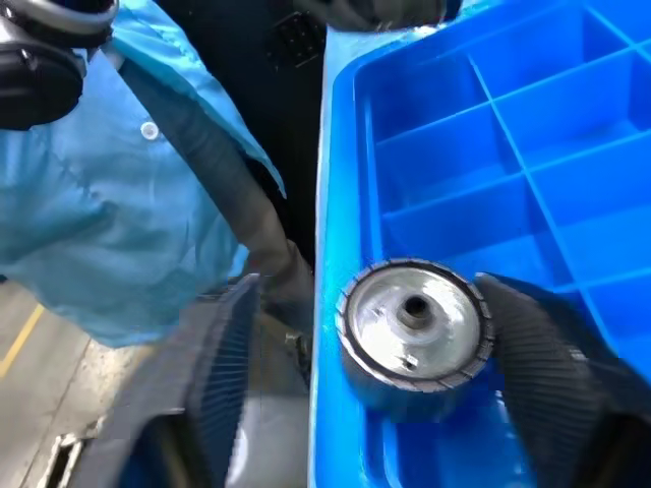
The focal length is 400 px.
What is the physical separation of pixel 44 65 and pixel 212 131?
0.311 meters

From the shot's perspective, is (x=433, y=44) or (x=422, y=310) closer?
(x=422, y=310)

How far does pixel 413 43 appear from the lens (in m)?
0.200

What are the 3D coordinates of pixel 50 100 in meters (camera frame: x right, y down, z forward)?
(-0.169, -0.093, 0.251)

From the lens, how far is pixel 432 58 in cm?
20.2

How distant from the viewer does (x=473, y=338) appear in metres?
0.088

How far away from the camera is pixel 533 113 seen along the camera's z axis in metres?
0.168

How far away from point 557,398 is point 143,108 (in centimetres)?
45.8

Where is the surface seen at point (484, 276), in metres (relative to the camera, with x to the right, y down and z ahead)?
(0.042, 0.007, 0.103)

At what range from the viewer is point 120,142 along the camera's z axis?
0.402 meters

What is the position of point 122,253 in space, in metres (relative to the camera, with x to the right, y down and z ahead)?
(-0.217, 0.006, 0.443)

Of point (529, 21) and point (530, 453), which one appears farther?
point (529, 21)

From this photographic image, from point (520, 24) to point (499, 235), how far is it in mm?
109

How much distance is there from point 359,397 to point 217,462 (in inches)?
1.60

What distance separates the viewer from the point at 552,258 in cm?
12.9

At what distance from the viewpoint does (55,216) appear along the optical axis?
38.0cm

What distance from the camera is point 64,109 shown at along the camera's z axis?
26.6 centimetres

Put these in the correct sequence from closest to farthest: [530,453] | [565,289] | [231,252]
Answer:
[530,453], [565,289], [231,252]

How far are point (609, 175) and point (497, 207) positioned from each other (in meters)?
0.037

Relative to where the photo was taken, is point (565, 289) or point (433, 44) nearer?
point (565, 289)

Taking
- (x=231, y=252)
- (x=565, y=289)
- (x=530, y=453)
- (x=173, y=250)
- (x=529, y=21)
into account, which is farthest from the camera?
(x=231, y=252)

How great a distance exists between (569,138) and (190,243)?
415 mm

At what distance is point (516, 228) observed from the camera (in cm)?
15.1
